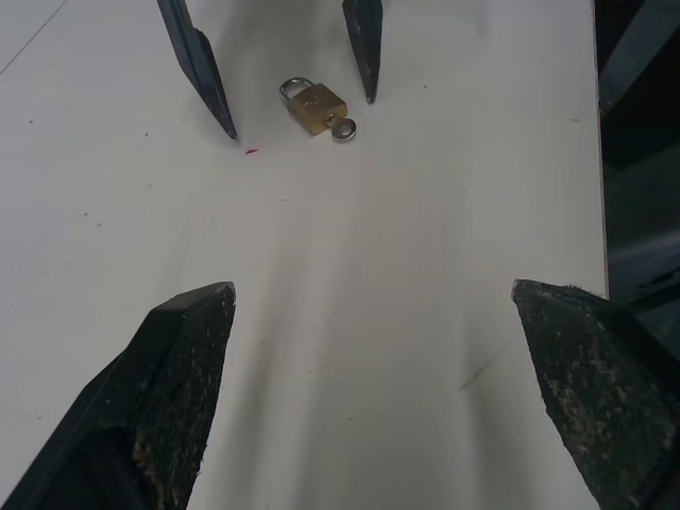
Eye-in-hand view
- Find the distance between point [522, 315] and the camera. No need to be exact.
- Approximately 4 inches.
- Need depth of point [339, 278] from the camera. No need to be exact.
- Approximately 7 inches.
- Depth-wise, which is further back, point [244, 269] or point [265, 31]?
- Point [265, 31].
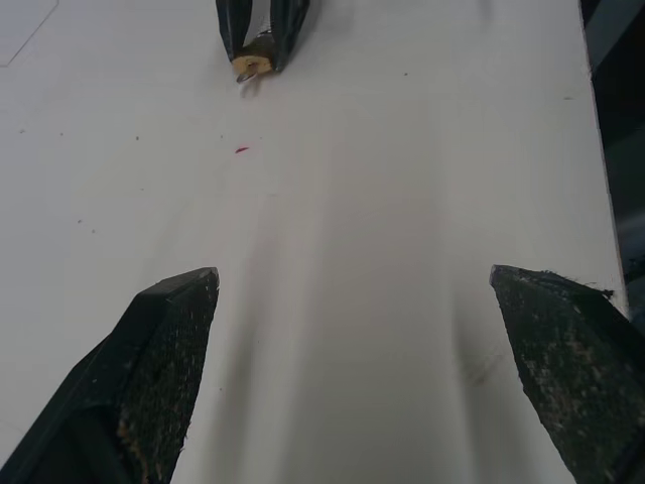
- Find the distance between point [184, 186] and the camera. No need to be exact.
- Approximately 8 inches.
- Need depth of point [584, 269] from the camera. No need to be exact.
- Approximately 6 inches.
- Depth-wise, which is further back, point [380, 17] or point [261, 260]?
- Point [380, 17].
